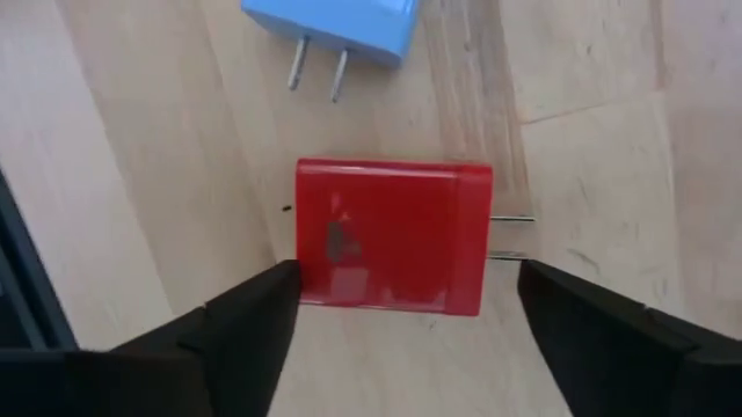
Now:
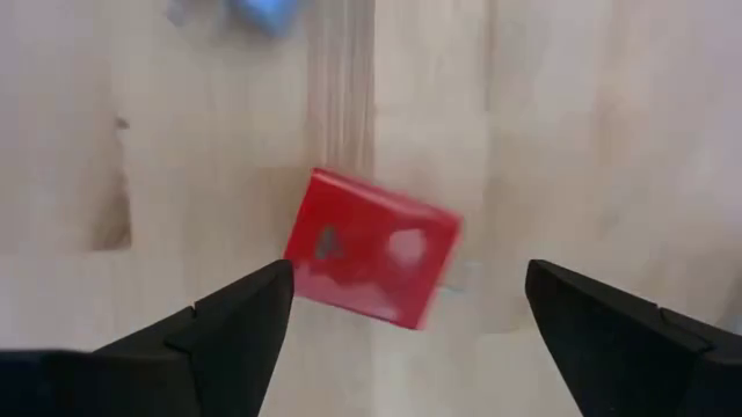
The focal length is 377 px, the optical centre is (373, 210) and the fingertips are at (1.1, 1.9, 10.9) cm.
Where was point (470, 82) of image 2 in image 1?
[634, 60]
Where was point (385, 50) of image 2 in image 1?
[520, 51]
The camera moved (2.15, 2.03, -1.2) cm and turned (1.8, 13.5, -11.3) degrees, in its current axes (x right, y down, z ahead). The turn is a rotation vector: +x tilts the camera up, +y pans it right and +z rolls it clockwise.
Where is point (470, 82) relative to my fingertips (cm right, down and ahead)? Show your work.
Match in image 1: (634, 60)
Lens distortion: small
With the camera's turn undone = (634, 60) rotated by (-1.8, -13.5, 11.3) degrees = (537, 130)
Shift in x = 537 - 470 = 67 px
Pixels from centre = 537 - 373 = 164 px
Depth = (focal length * move right - pixels from centre * move ahead) / shift = (377 * 2.15 - 164 * (-1.2)) / 67 = (810.55 - (-196.8)) / 67 = 1007.35 / 67 = 15.0 cm
Right of the camera = (x - centre x) * depth / focal length = (470 - 373) * 15.0 / 377 = 3.9 cm
Down from the camera = (y - centre y) * depth / focal length = (82 - 210) * 15.0 / 377 = -5.1 cm
From the fingertips = (right, down, depth) - fingertips = (3.9, -5.1, 15.0) - (1.1, 1.9, 10.9) = (2.8, -7.0, 4.1) cm
Between the fingers? no
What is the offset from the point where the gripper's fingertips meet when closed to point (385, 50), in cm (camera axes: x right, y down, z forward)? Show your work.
Match in image 1: (520, 51)
Lens distortion: small
With the camera's turn undone = (520, 51) rotated by (-1.8, -13.5, 11.3) degrees = (448, 96)
Shift in x = 448 - 385 = 63 px
Pixels from centre = 448 - 373 = 75 px
Depth = (focal length * move right - pixels from centre * move ahead) / shift = (377 * 2.15 - 75 * (-1.2)) / 63 = (810.55 - (-90)) / 63 = 900.55 / 63 = 14.3 cm
Right of the camera = (x - centre x) * depth / focal length = (385 - 373) * 14.3 / 377 = 0.5 cm
Down from the camera = (y - centre y) * depth / focal length = (50 - 210) * 14.3 / 377 = -6.1 cm
From the fingertips = (right, down, depth) - fingertips = (0.5, -6.1, 14.3) - (1.1, 1.9, 10.9) = (-0.6, -8.0, 3.4) cm
Between the fingers? no
